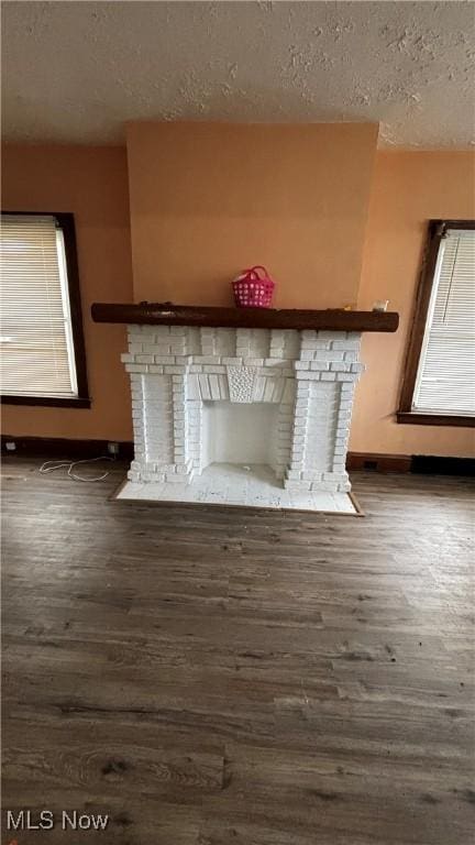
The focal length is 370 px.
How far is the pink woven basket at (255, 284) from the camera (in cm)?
226.6
